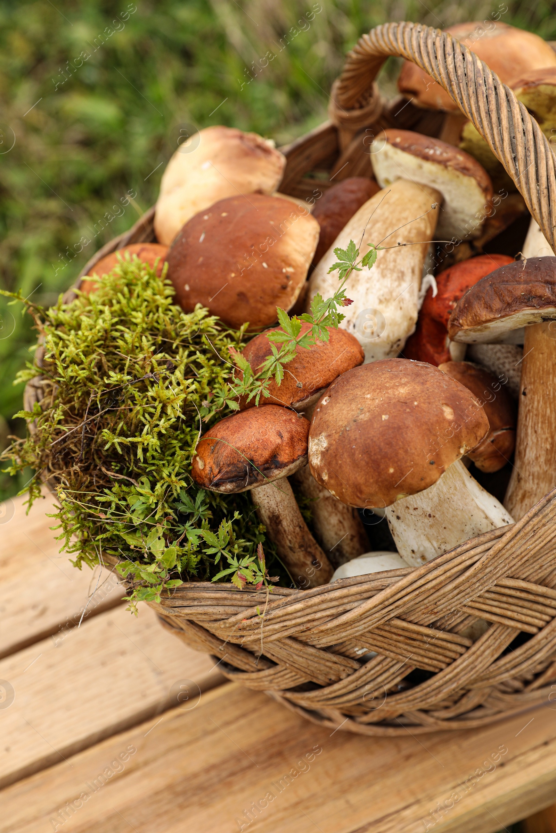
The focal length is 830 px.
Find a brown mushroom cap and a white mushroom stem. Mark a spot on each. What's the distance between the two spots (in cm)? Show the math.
Brown mushroom cap: at (390, 431), depth ≈ 32.0 cm
White mushroom stem: at (389, 271), depth ≈ 42.3 cm
Offset across the image ≈ 8.1 cm
Depth offset = 42.3 - 32.0 = 10.3 cm
Straight-line distance = √(offset across the image² + depth offset²) = √(8.1² + 10.3²) = 13.1 cm
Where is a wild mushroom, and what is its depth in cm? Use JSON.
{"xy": [303, 401], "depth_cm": 35.8}
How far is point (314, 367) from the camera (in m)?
0.358
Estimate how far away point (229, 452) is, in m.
0.342
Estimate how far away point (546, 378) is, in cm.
38.0
